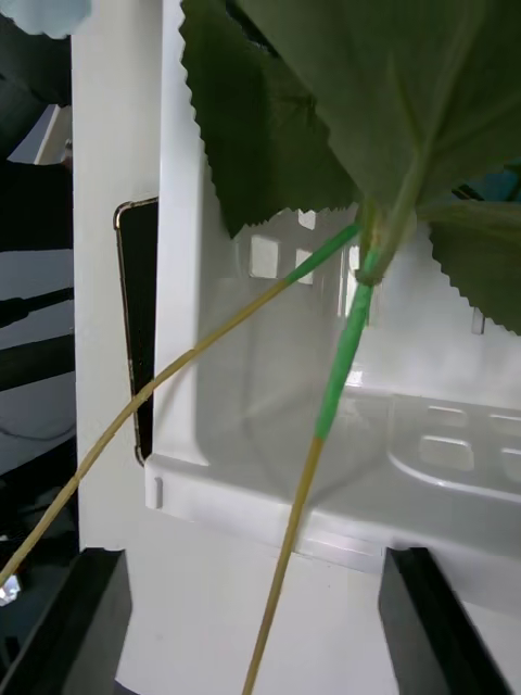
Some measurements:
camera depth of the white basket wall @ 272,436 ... 165mm.
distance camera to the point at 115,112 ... 273mm.
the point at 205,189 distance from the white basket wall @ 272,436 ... 92mm.
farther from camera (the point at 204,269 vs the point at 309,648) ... The point at 309,648.
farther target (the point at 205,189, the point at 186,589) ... The point at 186,589.
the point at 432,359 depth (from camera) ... 204mm.
